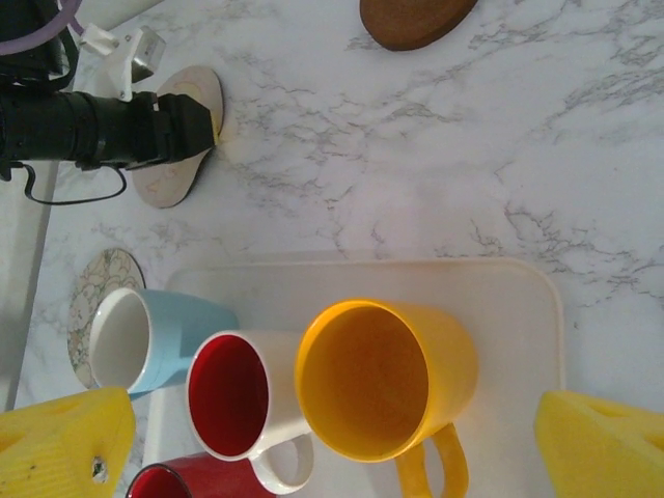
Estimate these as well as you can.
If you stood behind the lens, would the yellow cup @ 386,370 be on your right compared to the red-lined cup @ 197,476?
yes
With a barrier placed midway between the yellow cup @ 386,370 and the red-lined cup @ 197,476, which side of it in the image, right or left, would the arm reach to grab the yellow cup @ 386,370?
right
